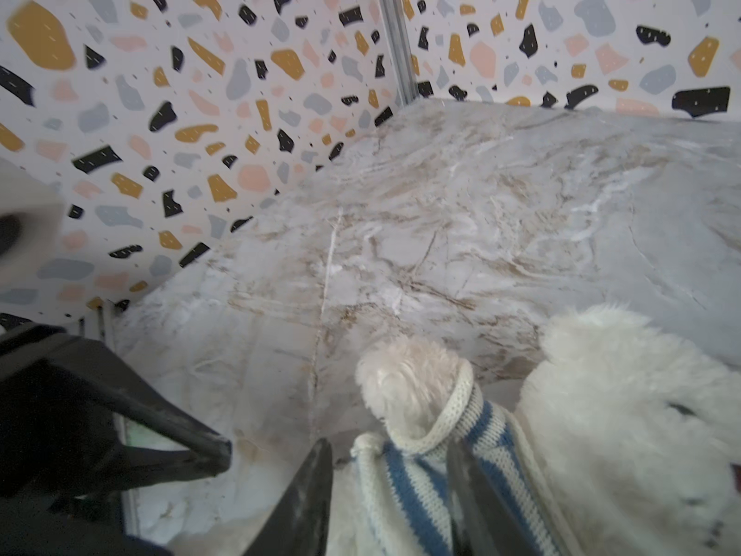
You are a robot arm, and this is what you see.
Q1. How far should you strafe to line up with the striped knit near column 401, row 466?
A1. 0.7 cm to the right

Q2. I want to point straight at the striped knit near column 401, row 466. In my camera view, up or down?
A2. down

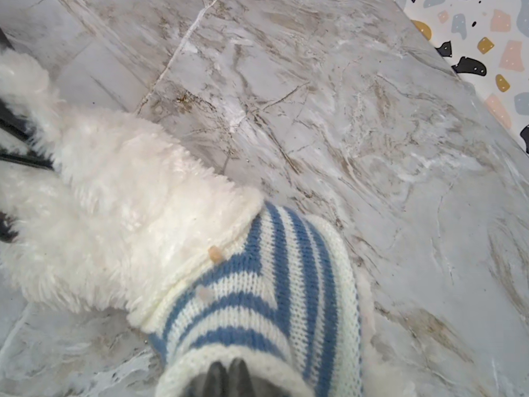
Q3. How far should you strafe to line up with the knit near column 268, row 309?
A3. 1.5 cm to the right

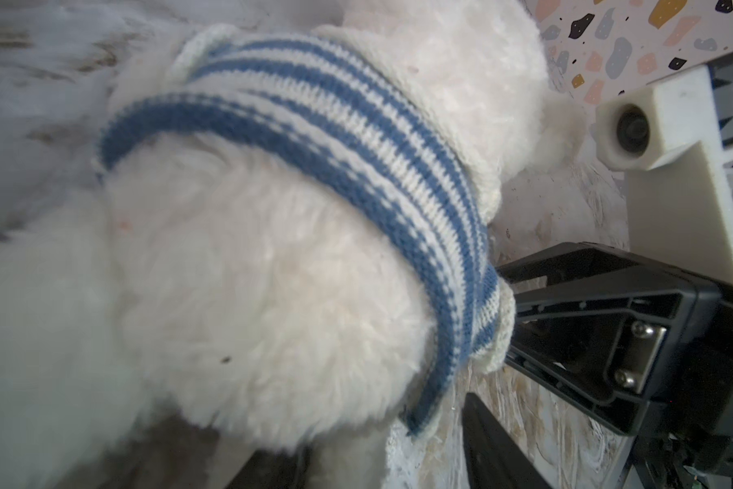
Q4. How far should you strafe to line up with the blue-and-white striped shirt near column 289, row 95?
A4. 1.9 cm to the left

